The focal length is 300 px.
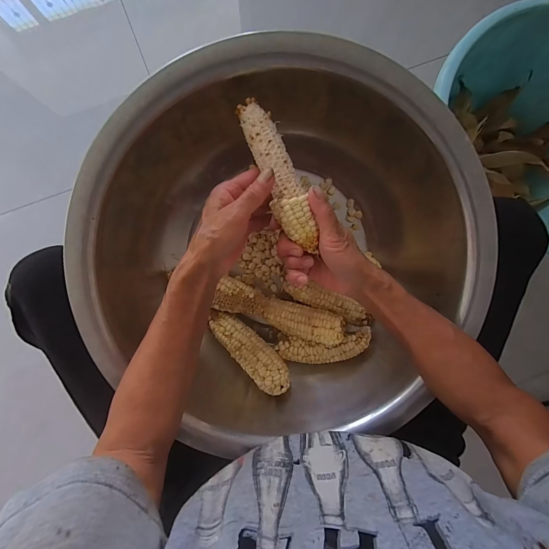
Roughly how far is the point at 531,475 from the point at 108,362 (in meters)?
0.374

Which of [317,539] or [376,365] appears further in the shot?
[376,365]

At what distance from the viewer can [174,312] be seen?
27.9 centimetres

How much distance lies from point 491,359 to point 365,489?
16.7 centimetres

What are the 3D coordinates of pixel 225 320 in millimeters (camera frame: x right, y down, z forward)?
(-63, 60, 393)

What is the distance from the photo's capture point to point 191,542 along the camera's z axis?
0.201 metres

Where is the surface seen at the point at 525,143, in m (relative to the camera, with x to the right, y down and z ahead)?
(0.463, -0.242, 0.555)

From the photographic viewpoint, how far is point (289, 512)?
23.4 centimetres

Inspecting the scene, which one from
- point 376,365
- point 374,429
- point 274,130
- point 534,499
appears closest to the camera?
point 534,499

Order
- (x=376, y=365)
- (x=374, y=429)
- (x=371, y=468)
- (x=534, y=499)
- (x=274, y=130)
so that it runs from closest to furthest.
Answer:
1. (x=534, y=499)
2. (x=371, y=468)
3. (x=274, y=130)
4. (x=374, y=429)
5. (x=376, y=365)

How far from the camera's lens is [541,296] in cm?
74.4

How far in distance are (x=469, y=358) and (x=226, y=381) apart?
0.300 m

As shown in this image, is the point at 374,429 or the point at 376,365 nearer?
the point at 374,429

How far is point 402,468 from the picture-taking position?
0.847ft

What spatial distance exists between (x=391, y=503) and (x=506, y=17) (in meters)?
0.588

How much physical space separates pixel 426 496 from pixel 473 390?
0.348ft

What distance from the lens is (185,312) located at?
0.284 m

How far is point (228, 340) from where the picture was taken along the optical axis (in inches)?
15.18

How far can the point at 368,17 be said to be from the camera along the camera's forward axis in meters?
0.713

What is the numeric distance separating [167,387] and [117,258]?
0.146 meters

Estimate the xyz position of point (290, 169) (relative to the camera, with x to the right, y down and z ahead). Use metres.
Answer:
(0.016, -0.104, 0.299)

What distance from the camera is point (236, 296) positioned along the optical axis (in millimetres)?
380

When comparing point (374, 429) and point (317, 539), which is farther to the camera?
point (374, 429)
